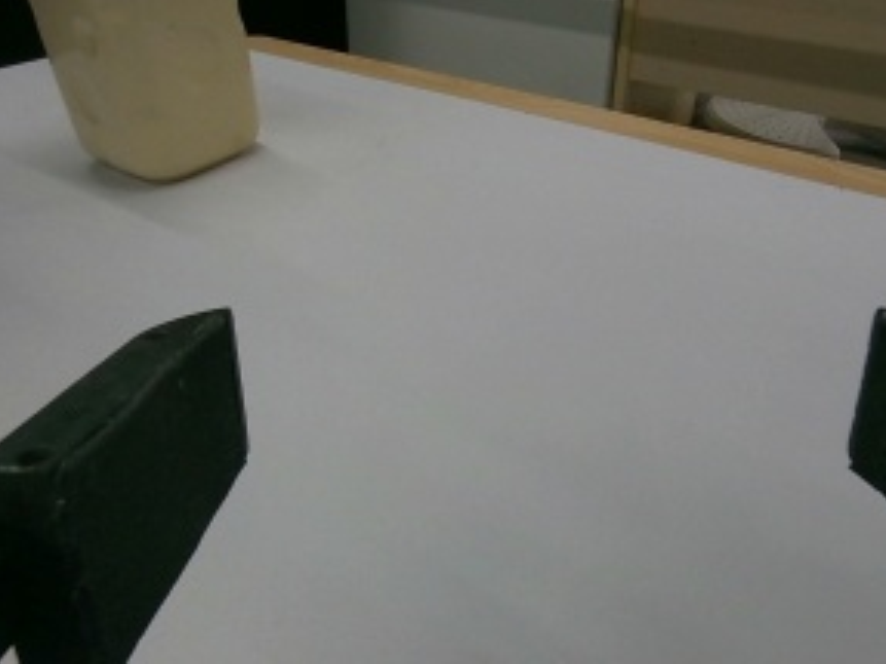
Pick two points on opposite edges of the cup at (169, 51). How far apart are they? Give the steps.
True size ≈ 10.1 cm
Opposite edges: (52, 73), (246, 37)
Size in pixels = √((246 - 52)² + (73 - 37)²) = 197 px
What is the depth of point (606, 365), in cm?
24.2
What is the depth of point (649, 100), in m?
1.655
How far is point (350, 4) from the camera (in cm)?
178.2
